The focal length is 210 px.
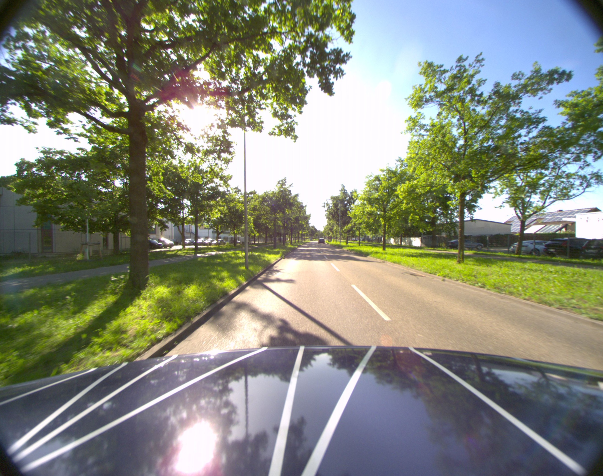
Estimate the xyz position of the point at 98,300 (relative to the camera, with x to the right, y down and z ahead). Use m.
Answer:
(-4.78, 1.42, 4.98)

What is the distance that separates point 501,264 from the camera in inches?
415

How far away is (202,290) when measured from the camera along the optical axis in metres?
6.13

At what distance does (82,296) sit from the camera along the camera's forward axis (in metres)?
5.57

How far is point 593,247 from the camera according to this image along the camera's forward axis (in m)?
14.6

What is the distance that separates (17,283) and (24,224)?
2366cm

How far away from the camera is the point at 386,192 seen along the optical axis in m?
20.2

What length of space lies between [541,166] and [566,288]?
6.38 m

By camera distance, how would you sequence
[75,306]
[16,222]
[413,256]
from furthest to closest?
[16,222] > [413,256] > [75,306]

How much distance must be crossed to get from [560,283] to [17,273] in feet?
65.2

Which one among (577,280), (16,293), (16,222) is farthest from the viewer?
(16,222)

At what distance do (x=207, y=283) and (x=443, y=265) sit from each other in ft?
37.6

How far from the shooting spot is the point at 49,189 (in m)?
15.7

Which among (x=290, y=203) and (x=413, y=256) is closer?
(x=413, y=256)

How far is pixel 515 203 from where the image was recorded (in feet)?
26.9

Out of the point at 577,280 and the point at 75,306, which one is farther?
the point at 577,280

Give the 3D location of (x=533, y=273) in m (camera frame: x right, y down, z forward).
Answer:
(9.42, 1.34, 8.64)

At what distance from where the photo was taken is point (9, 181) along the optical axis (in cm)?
1518

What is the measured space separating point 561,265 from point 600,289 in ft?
21.9

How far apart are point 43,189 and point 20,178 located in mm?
1835

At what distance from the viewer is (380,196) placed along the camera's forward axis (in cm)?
1958

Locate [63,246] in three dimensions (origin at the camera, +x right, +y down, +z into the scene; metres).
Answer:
(-25.89, 0.62, 22.88)
